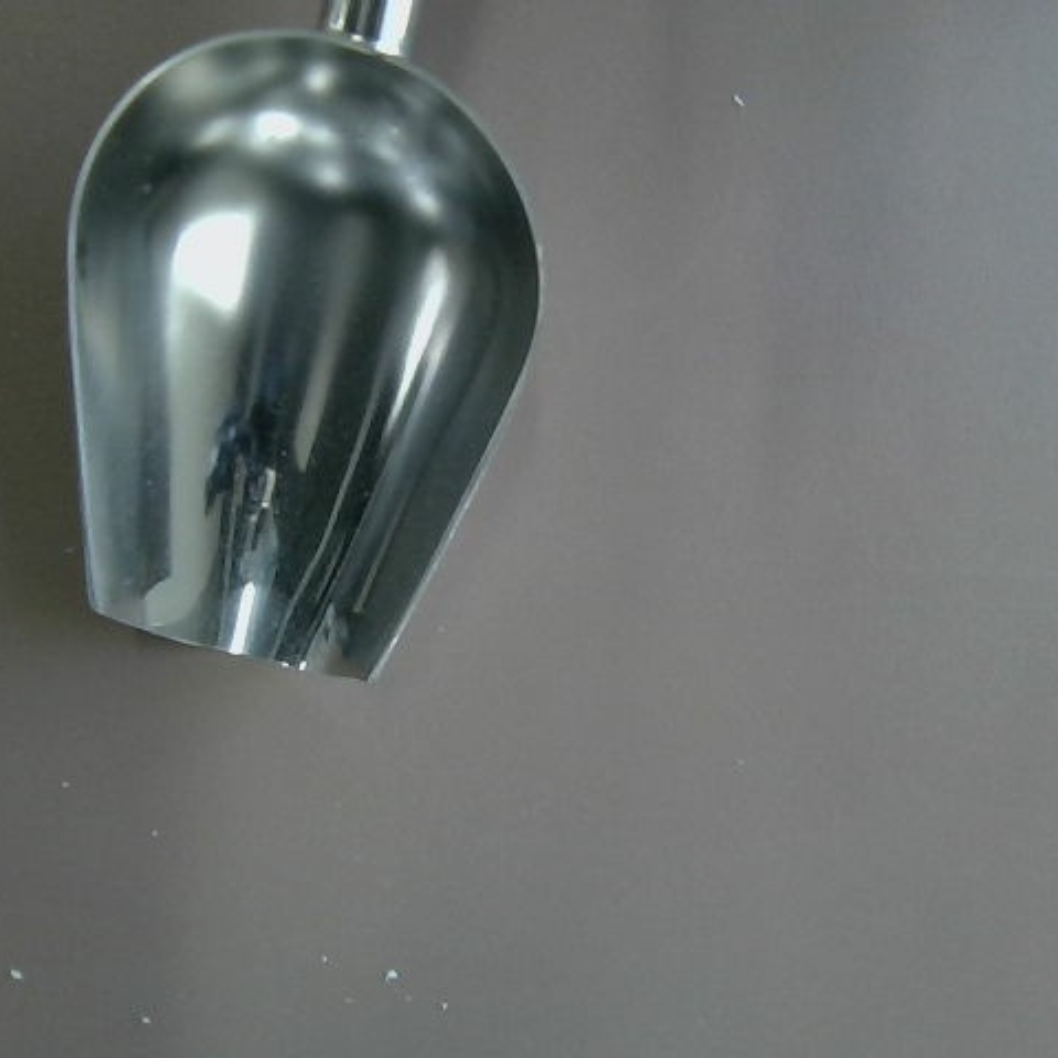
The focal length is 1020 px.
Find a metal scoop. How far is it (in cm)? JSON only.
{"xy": [305, 252], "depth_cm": 23.8}
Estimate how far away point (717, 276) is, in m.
0.254
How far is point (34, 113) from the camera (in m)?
0.236
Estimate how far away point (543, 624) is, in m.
0.266
